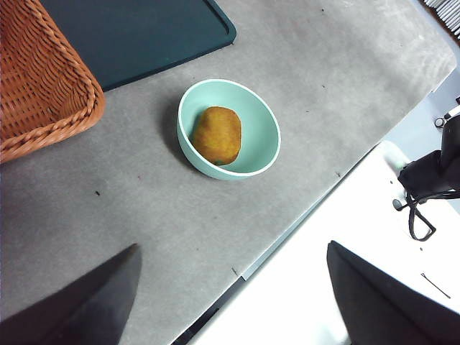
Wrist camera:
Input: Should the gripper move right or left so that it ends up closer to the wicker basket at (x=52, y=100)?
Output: left
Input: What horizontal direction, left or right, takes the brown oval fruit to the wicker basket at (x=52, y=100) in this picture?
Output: left
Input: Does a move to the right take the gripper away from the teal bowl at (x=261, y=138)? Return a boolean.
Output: false
